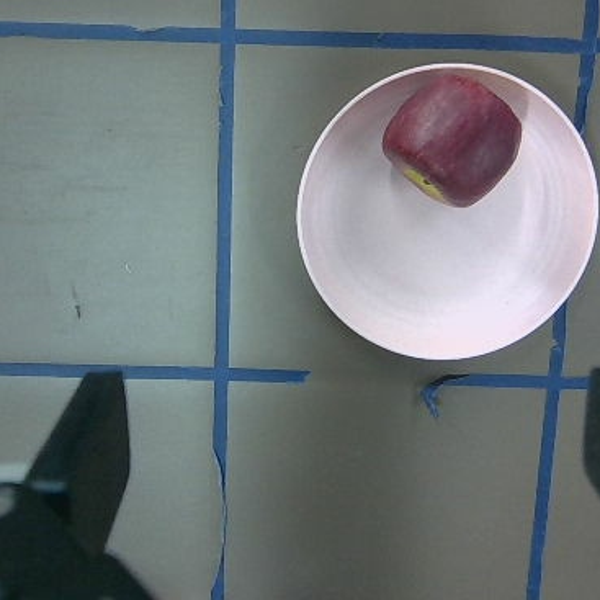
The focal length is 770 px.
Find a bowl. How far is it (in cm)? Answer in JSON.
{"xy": [434, 280], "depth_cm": 52.5}
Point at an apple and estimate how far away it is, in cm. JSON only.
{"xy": [455, 134], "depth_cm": 43.8}
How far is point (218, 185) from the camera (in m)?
0.52
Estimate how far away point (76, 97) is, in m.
0.51
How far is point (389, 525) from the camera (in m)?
0.57
